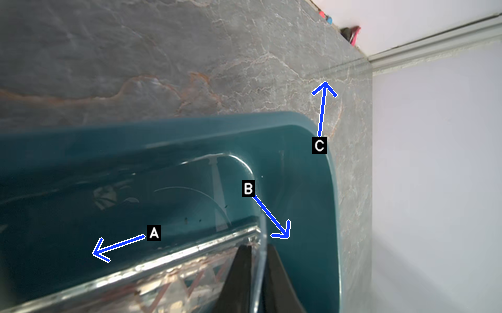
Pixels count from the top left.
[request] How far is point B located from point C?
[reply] Roughly 0.201 meters in a straight line.
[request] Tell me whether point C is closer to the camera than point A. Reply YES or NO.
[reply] NO
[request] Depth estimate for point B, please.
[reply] Approximately 0.141 meters.
